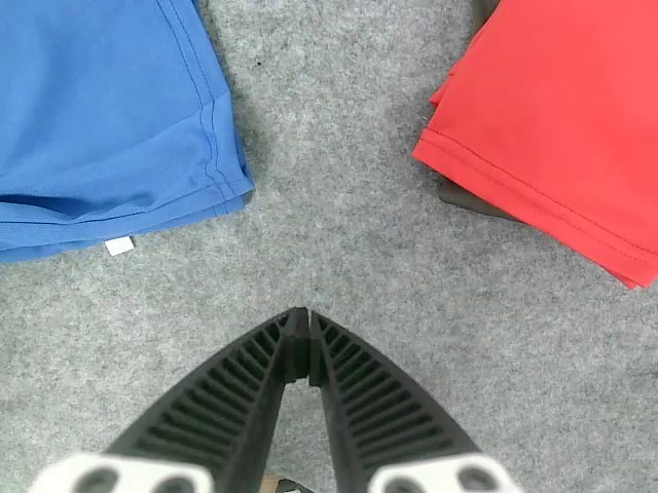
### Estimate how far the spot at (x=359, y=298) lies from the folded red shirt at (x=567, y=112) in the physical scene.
6.0 in

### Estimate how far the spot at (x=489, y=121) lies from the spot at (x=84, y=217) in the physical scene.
8.7 in

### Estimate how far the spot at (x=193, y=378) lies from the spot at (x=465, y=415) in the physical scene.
9.1 in

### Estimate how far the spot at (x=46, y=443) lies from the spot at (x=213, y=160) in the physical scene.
7.6 in

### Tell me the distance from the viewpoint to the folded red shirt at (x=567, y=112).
9.6 in

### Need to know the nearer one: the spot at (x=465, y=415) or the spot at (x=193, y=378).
the spot at (x=193, y=378)

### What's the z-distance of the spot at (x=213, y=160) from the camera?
9.6 in

